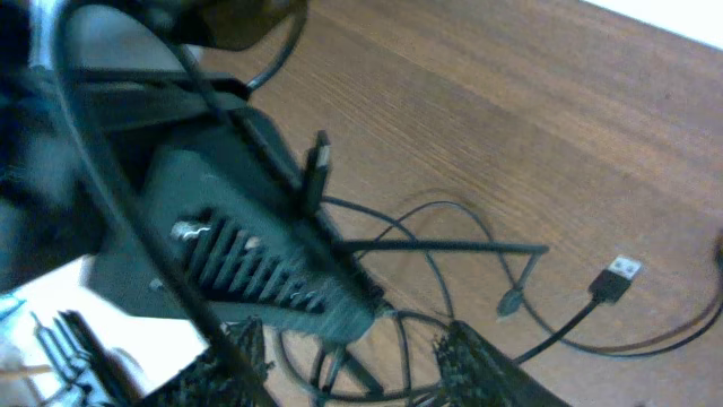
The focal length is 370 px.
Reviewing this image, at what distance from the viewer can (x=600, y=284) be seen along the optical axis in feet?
1.144

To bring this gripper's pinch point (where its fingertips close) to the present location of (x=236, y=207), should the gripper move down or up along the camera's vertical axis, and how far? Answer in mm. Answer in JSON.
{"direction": "up", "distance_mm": 34}

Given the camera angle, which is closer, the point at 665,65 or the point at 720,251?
the point at 720,251

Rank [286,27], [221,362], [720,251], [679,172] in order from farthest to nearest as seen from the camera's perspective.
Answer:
[286,27] → [679,172] → [720,251] → [221,362]

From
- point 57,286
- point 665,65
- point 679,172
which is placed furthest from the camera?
point 57,286

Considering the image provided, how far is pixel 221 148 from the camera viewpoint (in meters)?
0.102

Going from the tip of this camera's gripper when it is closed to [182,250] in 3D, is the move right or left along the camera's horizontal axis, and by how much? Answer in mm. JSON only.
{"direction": "left", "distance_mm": 51}

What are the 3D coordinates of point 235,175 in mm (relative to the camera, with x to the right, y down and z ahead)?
(-33, -7, 99)

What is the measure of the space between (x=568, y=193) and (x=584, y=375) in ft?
0.571

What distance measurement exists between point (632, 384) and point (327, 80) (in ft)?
1.551

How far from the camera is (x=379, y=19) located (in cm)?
49.5

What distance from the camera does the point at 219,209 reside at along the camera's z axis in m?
0.098

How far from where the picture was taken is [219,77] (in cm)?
14.3

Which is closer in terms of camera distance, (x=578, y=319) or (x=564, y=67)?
(x=578, y=319)

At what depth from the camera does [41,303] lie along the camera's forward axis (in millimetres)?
604

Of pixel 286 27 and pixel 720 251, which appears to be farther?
pixel 286 27

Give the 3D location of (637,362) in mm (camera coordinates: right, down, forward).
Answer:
(252, 144, 327)

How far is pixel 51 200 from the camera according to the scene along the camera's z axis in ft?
0.261

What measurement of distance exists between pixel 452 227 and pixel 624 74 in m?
0.240

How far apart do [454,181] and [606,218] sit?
15.2 cm

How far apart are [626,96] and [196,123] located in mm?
430

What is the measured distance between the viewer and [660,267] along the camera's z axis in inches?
13.23

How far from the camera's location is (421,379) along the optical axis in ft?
1.263

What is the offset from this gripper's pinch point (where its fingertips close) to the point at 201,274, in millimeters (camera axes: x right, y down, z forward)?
(-47, -13, 16)

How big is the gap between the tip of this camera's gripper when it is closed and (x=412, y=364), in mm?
332

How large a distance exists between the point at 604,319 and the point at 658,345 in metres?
0.044

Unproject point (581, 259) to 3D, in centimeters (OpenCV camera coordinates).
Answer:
(21.9, 5.6, 35.8)
